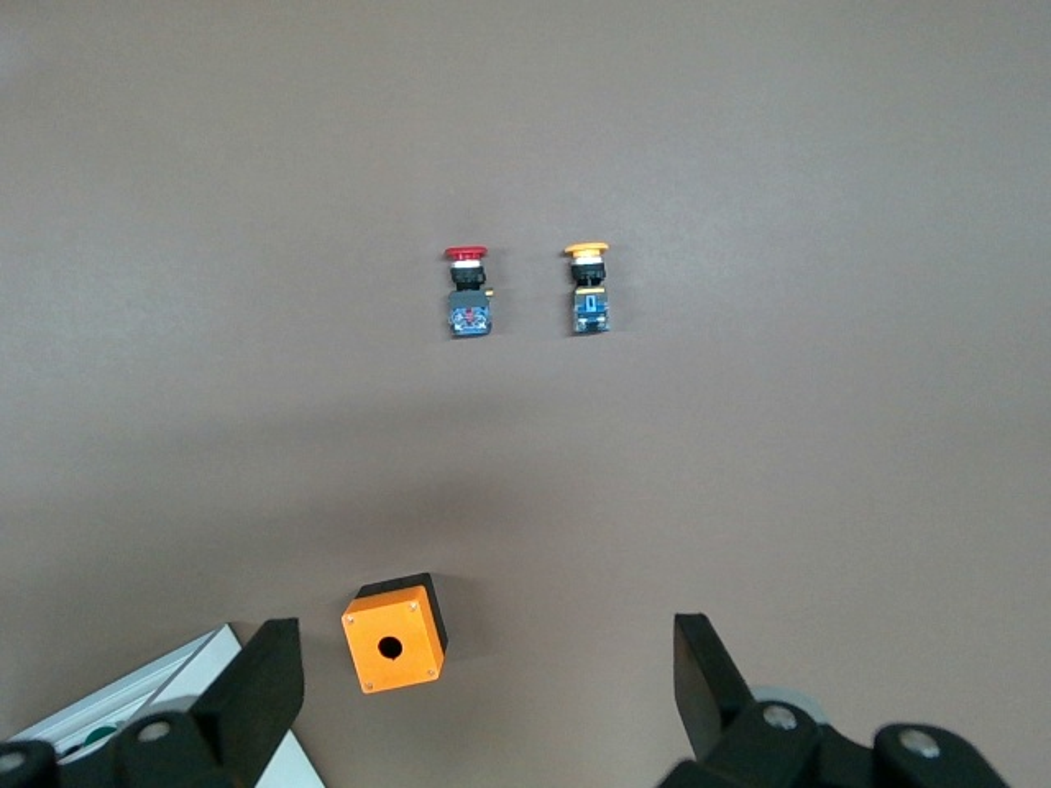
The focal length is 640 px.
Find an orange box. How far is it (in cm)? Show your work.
Location: (391, 623)
Opposite edges: (384, 581), (406, 685)
Span in the image = √((406 - 384)² + (685 - 581)²) = 106 px
Physical span ≈ 9.7 cm
Distance from the camera = focal length · physical span / span in the image = 640 · 9.7 / 106 = 58.6 cm
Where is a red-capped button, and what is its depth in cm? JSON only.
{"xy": [462, 253], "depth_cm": 55.1}
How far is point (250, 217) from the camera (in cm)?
57.7
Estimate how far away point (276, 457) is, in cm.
60.9
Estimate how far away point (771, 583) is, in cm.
61.4
